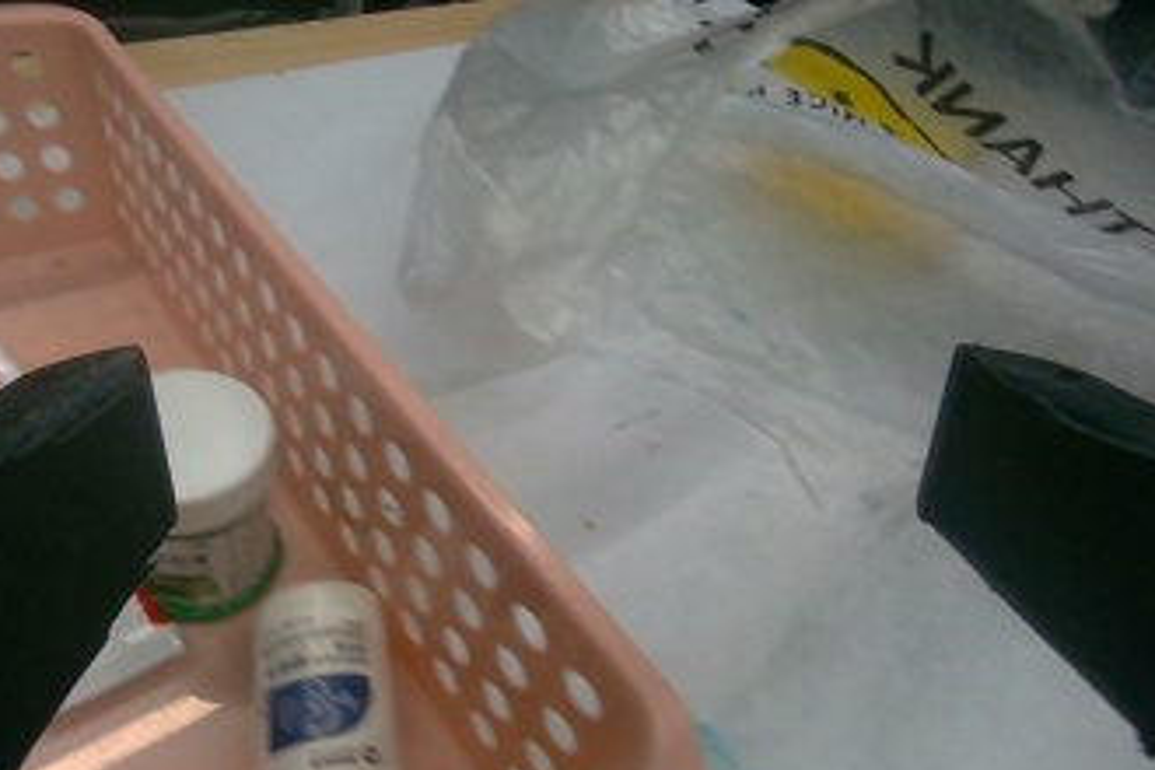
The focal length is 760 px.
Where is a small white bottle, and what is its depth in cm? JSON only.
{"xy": [323, 680], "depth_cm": 16.2}
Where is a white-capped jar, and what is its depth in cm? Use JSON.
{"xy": [215, 568], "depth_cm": 18.3}
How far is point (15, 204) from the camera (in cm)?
26.2
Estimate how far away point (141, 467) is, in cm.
7.7
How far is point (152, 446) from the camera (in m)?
0.079
